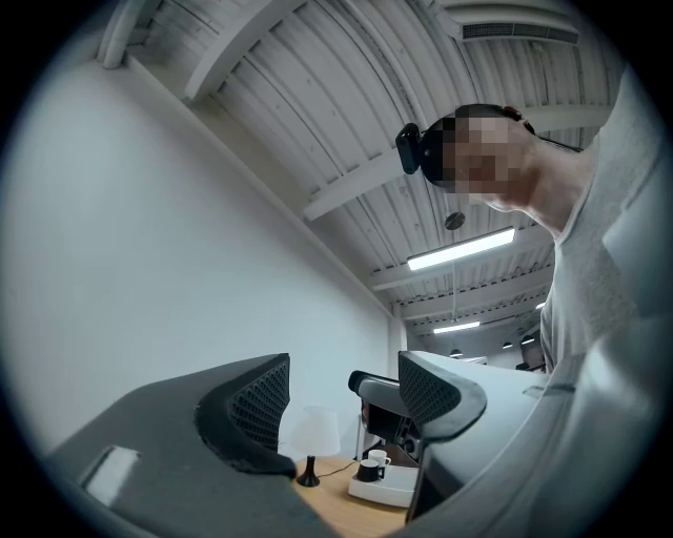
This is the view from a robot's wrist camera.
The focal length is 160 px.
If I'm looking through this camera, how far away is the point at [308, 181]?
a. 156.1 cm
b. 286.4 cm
a
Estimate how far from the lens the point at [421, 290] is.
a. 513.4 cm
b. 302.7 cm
b
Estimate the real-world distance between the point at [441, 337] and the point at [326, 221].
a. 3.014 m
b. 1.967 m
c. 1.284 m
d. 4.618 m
d
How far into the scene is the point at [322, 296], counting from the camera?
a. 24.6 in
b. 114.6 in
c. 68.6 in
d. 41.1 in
c
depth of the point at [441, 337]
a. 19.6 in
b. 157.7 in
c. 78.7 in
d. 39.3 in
b
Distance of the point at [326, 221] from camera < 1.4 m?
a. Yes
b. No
b
